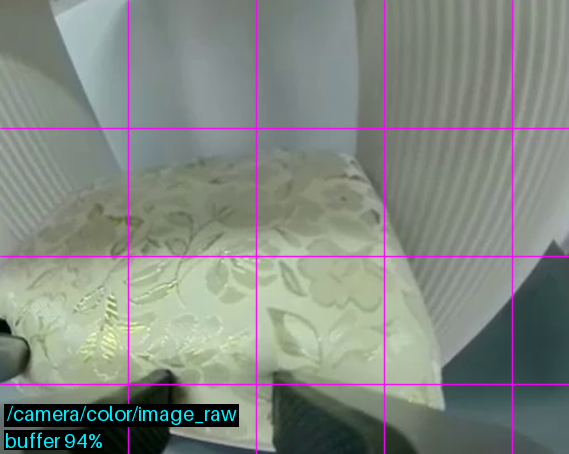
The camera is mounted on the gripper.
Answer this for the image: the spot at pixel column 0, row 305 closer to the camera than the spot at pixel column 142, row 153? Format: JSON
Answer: {"estimate": true}
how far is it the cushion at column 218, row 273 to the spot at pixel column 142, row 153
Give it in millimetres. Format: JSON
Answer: {"estimate_mm": 652}
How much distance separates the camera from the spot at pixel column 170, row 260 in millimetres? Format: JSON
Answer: {"estimate_mm": 128}
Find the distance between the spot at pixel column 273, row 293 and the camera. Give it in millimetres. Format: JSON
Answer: {"estimate_mm": 120}
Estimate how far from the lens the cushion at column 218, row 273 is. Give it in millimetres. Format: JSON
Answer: {"estimate_mm": 124}
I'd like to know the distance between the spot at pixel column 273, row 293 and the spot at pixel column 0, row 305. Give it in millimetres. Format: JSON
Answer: {"estimate_mm": 202}
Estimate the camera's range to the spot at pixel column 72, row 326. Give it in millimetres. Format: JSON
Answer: {"estimate_mm": 101}
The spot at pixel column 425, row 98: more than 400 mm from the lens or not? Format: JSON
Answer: {"estimate": false}
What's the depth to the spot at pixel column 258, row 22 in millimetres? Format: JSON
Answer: {"estimate_mm": 460}
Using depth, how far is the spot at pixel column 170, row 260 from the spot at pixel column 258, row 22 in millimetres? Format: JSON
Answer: {"estimate_mm": 562}
